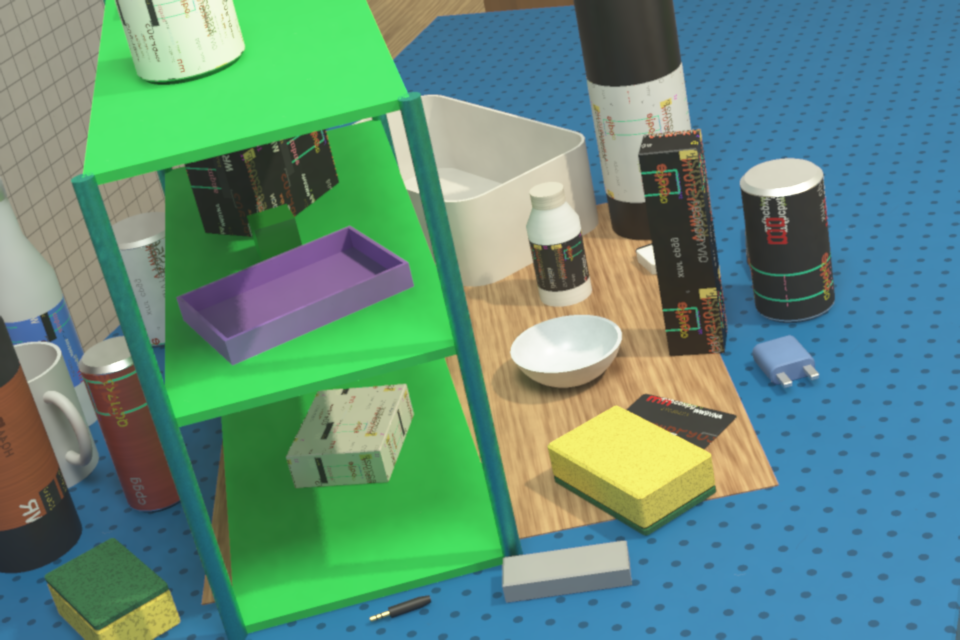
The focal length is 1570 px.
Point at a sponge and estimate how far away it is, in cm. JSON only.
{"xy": [632, 469], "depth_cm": 108.9}
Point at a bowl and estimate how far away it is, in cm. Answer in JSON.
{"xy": [567, 349], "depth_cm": 130.9}
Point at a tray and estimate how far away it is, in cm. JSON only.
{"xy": [294, 293], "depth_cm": 110.4}
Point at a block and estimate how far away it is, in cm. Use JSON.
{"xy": [274, 231], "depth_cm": 115.0}
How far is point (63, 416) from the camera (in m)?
1.266
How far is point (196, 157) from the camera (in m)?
0.914
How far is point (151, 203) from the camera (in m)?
1.894
